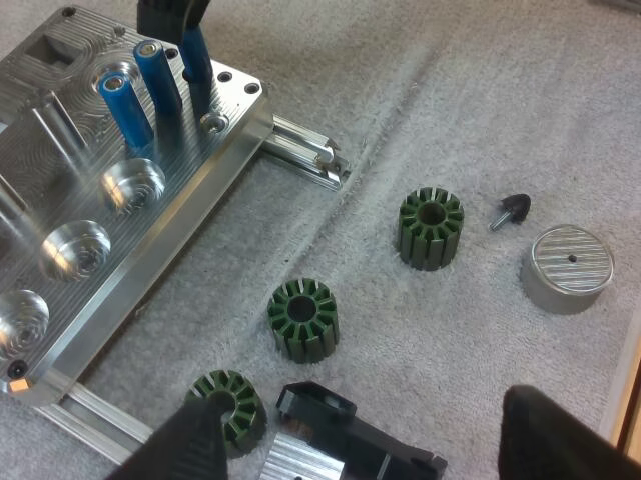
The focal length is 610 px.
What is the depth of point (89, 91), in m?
0.397
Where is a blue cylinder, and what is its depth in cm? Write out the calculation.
Position in the image: (116, 90)
Opposite edges: (108, 73), (144, 145)
Size in pixels = sqrt((144 - 108)^2 + (145 - 73)^2) = 80 px
True size ≈ 4.6 cm
Depth = focal length * true size / size in pixels = 610 * 4.6 / 80 = 35.1 cm
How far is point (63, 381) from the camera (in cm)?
32.7
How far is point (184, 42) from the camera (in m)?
0.360
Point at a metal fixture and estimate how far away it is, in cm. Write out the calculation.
Position in the image: (568, 265)
Opposite edges: (537, 304), (593, 236)
Size in pixels = sqrt((593 - 537)^2 + (304 - 236)^2) = 88 px
True size ≈ 5.1 cm
Depth = focal length * true size / size in pixels = 610 * 5.1 / 88 = 35.4 cm
